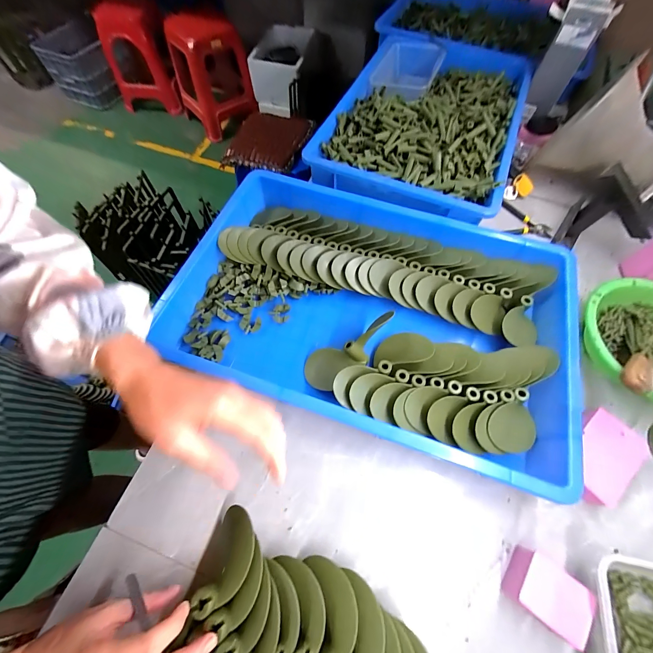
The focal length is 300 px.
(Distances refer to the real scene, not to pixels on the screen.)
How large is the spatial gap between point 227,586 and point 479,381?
37.1cm

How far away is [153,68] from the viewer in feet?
6.155

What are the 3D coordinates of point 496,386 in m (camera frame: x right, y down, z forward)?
(0.227, 0.080, 0.400)

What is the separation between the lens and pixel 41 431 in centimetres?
53.7

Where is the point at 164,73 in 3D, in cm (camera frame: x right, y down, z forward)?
(-101.4, -158.3, 187.3)

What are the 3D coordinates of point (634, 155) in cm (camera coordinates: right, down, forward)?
(52.7, -29.3, 51.4)

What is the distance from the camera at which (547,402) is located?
388 millimetres

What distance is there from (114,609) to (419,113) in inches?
34.60

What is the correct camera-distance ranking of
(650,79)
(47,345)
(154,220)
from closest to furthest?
(47,345) < (650,79) < (154,220)

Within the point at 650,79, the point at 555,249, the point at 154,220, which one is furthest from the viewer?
the point at 154,220

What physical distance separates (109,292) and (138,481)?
0.261 metres

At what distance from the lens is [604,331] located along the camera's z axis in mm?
478

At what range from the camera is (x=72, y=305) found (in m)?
0.251

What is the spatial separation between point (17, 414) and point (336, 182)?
0.679 meters

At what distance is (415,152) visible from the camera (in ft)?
1.896

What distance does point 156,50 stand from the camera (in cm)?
180.3

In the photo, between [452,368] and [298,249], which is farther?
[298,249]

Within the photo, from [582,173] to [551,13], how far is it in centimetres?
33.3

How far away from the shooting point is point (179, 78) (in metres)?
1.843

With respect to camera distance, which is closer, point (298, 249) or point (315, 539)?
point (315, 539)

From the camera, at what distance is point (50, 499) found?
1.610 feet

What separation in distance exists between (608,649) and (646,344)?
1.209ft

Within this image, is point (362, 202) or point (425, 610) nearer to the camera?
point (425, 610)
